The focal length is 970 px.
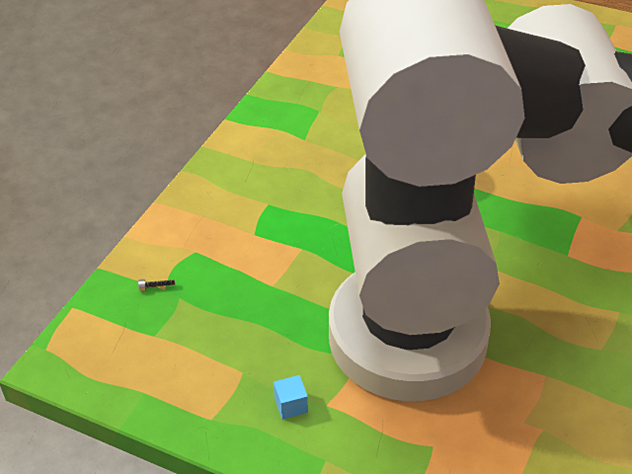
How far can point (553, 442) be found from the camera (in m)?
0.771

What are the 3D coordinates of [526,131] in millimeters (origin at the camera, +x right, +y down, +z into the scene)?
(159, -79, 735)

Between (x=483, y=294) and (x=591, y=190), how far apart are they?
311mm

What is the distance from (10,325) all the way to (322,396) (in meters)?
1.339

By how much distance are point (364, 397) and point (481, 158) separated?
0.851ft

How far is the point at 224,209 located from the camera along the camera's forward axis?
38.05 inches

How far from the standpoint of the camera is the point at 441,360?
78.5cm

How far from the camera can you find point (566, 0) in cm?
124.1

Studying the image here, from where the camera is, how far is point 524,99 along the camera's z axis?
2.242 ft

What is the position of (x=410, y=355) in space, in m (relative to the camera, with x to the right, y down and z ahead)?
(0.077, 0.097, 0.789)

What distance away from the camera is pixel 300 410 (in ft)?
2.583

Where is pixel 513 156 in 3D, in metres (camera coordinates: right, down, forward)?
(0.207, -0.085, 1.022)

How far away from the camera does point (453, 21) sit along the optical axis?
23.62 inches

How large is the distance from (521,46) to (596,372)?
0.975 feet

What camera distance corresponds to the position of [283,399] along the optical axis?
775mm

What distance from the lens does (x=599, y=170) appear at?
811mm

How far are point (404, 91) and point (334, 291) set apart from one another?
331 mm

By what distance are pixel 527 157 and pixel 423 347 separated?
0.579 ft
